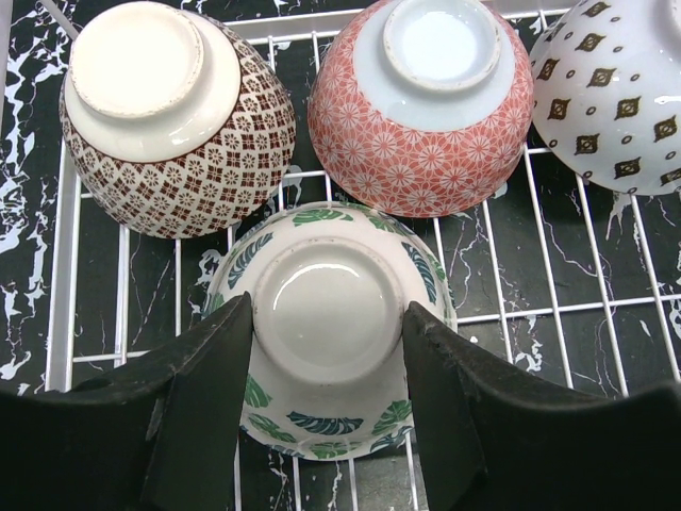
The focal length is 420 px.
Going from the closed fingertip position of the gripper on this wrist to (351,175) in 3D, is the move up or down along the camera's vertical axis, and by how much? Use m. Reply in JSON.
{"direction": "up", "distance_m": 0.058}

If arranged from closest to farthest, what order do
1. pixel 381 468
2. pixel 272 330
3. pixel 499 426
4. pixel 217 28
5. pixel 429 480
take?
pixel 499 426 < pixel 429 480 < pixel 272 330 < pixel 217 28 < pixel 381 468

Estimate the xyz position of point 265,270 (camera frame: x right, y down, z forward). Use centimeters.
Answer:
(-2.3, 0.4, 14.3)

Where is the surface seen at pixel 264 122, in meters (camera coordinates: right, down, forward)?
(-0.031, -0.061, 0.188)

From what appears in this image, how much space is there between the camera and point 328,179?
0.259 meters

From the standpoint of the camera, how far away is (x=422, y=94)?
166mm

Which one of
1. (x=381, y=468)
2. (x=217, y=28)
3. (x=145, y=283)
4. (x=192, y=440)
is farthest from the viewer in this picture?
(x=145, y=283)

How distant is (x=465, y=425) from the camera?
0.077 metres

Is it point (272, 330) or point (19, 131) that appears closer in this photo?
point (272, 330)

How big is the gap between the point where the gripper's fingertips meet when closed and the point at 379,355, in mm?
24

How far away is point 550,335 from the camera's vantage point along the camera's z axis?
24.3cm

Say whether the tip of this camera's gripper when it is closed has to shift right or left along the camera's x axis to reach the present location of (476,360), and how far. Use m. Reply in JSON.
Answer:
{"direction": "right", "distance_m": 0.033}

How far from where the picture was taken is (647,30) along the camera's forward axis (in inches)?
6.84

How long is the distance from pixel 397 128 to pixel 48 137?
9.46 inches

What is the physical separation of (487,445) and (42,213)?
0.294 m

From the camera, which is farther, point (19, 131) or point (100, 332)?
point (19, 131)

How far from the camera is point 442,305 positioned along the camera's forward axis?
16.3 cm

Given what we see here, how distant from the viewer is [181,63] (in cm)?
16.4

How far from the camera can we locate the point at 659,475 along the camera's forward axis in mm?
36

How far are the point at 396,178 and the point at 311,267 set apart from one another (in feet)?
0.216

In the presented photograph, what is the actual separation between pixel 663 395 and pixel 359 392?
0.117 m

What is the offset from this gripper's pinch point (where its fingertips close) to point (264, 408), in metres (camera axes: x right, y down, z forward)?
(-0.023, 0.035, 0.001)

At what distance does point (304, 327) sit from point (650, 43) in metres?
0.185

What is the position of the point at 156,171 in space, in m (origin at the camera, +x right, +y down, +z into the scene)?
(-0.073, -0.036, 0.172)

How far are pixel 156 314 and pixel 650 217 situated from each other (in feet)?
1.013

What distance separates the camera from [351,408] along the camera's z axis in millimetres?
148
